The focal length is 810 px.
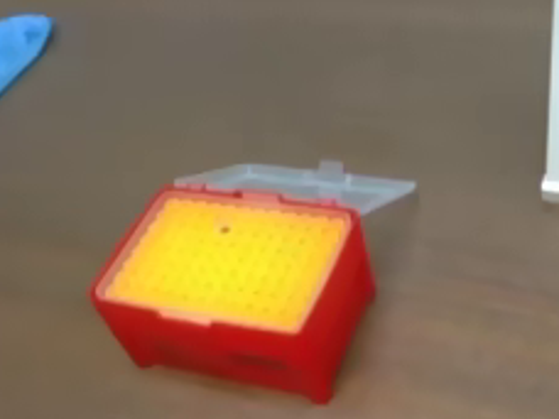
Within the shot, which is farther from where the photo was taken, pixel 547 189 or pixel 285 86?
pixel 285 86

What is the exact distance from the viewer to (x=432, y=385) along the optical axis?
0.39 metres

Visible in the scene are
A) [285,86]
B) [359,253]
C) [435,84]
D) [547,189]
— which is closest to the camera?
[359,253]

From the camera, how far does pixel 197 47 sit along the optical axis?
69.1 centimetres

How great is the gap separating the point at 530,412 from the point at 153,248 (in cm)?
21.2

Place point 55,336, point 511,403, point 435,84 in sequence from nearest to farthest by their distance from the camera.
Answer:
point 511,403 → point 55,336 → point 435,84

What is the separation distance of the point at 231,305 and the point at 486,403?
133 millimetres

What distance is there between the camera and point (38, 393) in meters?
0.46

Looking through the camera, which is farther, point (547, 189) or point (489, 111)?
point (489, 111)

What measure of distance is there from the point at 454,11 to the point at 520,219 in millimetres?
241

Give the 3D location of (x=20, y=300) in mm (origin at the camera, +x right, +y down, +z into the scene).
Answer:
(-157, 58, 520)

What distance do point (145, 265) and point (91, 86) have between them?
299 mm

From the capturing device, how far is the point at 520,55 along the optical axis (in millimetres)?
576

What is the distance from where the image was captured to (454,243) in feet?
1.51

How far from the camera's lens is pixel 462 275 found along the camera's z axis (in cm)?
44.0

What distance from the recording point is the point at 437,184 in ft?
1.64

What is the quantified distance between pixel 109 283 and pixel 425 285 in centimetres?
16.8

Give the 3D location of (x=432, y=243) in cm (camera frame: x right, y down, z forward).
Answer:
(9.0, 2.0, 46.4)

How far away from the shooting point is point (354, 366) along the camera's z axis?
415 mm

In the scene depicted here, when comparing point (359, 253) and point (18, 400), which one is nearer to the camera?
point (359, 253)

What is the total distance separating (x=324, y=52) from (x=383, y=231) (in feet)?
0.68

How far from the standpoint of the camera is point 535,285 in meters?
0.42

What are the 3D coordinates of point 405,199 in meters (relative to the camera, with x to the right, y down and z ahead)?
(0.080, -0.006, 0.498)
